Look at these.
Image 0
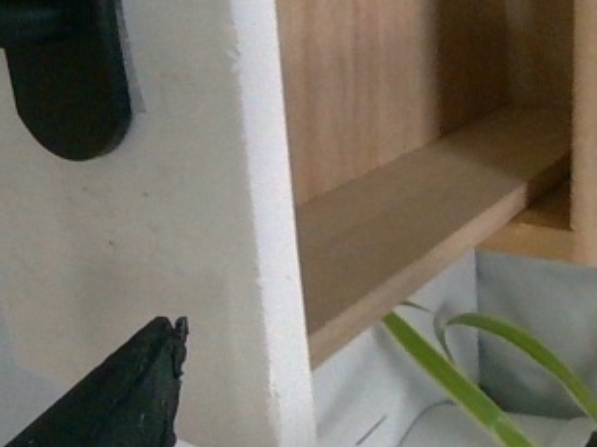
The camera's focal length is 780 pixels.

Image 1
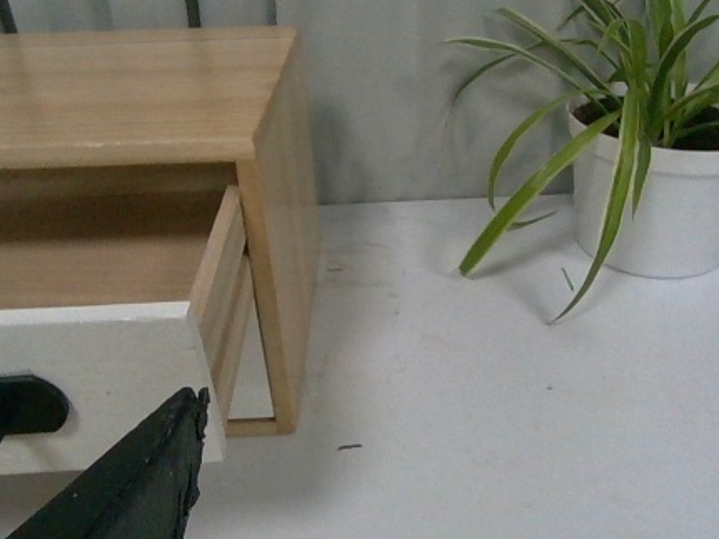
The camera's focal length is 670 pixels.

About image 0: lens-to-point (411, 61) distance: 26.8 cm
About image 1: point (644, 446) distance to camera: 42.7 cm
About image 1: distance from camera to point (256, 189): 34.4 cm
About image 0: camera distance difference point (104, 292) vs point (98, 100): 2.2 cm
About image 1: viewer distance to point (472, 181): 70.2 cm
